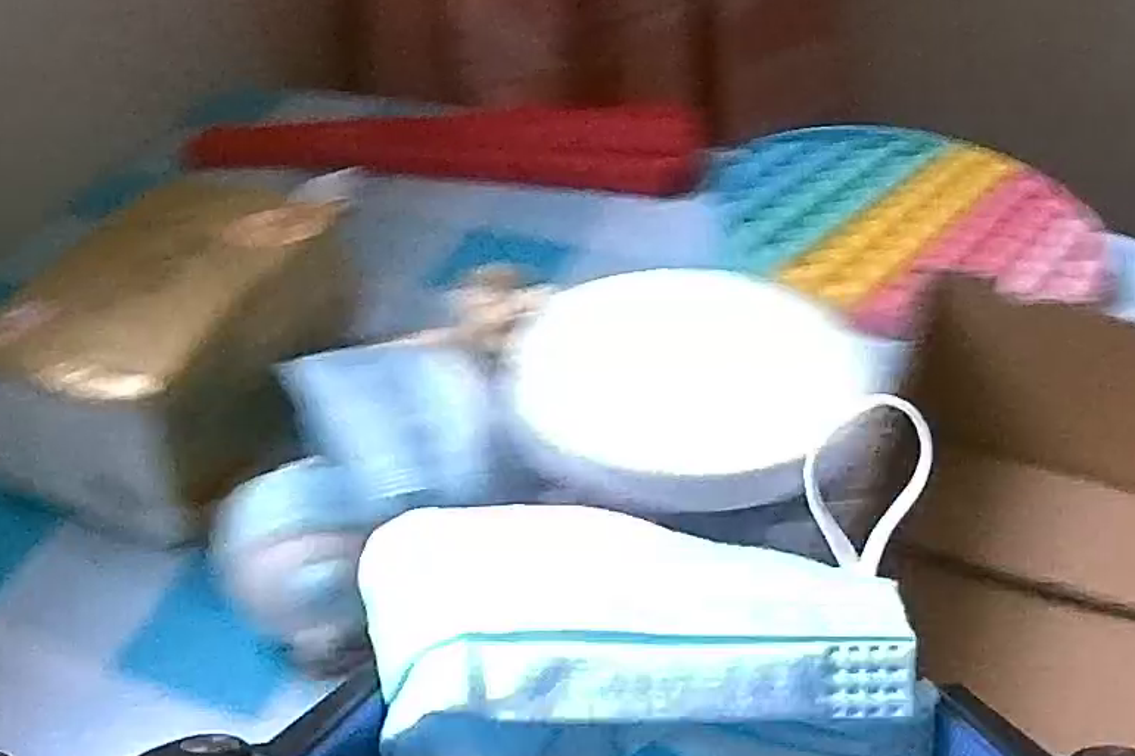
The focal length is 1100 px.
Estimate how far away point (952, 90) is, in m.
1.14
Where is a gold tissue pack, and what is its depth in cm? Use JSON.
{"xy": [117, 392], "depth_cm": 29.2}
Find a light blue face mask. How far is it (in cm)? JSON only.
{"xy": [568, 658], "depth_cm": 12.5}
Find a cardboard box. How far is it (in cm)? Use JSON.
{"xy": [1116, 565], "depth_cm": 33.5}
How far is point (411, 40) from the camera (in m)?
0.71
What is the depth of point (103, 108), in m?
0.51
